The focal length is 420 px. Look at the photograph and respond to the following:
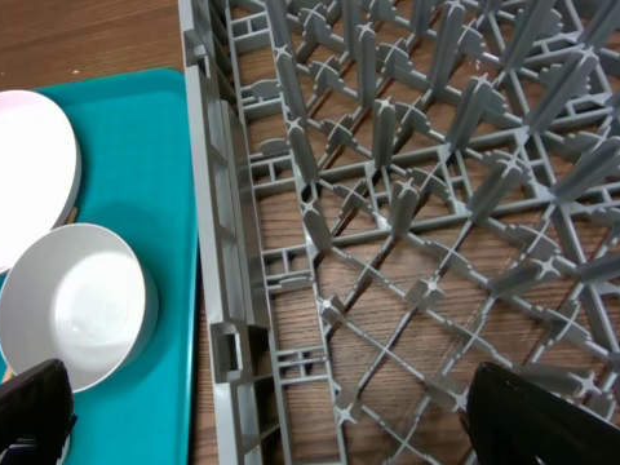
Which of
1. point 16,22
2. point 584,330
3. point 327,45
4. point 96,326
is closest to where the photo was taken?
point 584,330

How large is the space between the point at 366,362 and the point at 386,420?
0.124 feet

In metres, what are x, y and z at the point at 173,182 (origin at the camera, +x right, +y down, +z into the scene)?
(-0.117, -0.043, 0.349)

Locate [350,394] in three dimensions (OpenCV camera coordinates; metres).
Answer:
(0.020, 0.084, 0.220)

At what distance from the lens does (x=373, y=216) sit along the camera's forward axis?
0.999 feet

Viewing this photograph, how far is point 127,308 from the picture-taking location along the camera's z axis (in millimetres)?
321

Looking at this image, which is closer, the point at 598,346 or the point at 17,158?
the point at 598,346

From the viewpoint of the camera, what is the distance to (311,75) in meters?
0.340

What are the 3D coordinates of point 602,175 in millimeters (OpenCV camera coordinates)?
(159, -32, 244)

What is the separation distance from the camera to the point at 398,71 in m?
0.333

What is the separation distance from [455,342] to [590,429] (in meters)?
0.227

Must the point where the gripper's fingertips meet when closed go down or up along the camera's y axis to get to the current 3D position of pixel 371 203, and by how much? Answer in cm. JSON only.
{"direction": "up", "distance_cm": 5.5}

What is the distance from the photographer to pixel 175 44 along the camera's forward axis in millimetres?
391

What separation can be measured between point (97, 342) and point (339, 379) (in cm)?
19.1

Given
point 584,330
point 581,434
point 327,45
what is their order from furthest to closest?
point 327,45 → point 584,330 → point 581,434

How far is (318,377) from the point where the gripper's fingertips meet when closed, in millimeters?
197

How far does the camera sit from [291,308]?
30.7cm

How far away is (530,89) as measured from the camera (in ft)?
1.042

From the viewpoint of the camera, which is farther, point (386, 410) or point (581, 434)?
point (386, 410)

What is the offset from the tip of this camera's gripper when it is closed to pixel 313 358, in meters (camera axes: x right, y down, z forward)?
(0.011, 0.051, 0.193)

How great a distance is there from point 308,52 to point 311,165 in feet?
0.414

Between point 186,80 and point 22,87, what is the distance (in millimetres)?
279

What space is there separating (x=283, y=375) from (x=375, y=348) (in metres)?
0.066

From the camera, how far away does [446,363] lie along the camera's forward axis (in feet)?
0.910

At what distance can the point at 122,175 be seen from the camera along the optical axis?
359mm

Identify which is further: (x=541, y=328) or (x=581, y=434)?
(x=541, y=328)

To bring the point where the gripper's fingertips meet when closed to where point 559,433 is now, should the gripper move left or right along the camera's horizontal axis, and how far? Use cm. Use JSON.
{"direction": "right", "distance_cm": 4.9}
